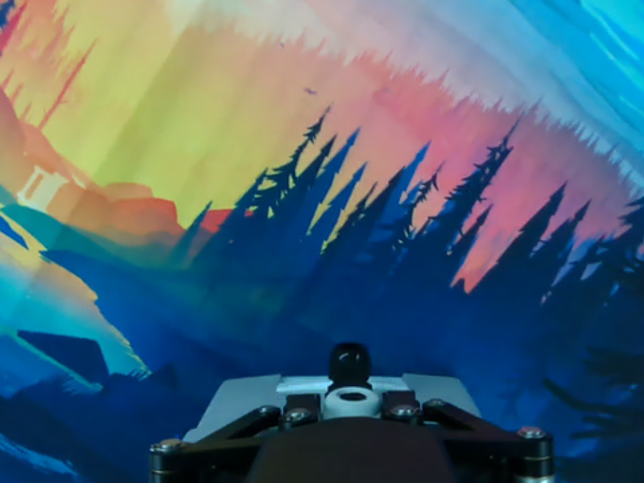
the point at (562, 275) depth (from camera): 41.7cm
measured depth of the point at (466, 322): 42.3cm
measured depth of the point at (4, 290): 42.4cm
